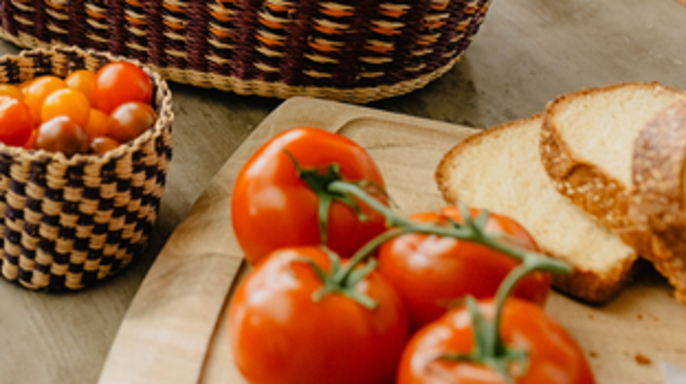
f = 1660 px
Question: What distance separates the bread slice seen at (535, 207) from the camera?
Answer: The bread slice seen at (535, 207) sits about 87.3 centimetres away.

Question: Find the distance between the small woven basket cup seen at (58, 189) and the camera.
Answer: Looks like 81.0 centimetres.

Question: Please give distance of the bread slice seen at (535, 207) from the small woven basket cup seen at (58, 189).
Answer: approx 25.5 centimetres

